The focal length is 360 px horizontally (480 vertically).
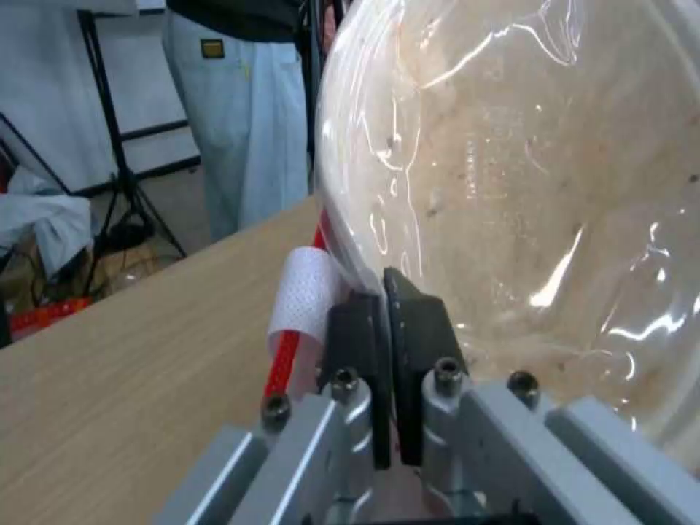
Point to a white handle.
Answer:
(302, 298)

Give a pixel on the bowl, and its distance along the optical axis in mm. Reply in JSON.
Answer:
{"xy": [526, 181], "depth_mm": 205}

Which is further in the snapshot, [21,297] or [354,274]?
[21,297]

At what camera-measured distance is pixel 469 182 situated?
0.667 feet

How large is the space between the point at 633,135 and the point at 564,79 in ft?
0.136

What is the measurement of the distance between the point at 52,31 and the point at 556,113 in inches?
101.71

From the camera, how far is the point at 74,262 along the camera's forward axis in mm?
1423

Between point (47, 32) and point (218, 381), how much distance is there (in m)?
2.364

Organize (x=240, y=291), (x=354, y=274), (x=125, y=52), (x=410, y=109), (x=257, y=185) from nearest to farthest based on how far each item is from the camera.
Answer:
(x=354, y=274)
(x=410, y=109)
(x=240, y=291)
(x=257, y=185)
(x=125, y=52)

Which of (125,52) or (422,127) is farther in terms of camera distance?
(125,52)

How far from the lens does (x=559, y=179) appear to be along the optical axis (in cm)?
20.3

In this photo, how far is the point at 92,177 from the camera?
7.357 feet

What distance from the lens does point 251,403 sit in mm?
359

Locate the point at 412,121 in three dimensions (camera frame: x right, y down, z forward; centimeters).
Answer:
(3.5, -5.8, 19.0)

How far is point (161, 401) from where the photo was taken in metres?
0.357

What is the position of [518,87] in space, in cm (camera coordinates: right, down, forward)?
(9.6, -7.5, 19.8)

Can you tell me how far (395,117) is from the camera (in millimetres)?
183

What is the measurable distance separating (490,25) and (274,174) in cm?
73.7

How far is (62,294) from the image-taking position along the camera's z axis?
134.7cm
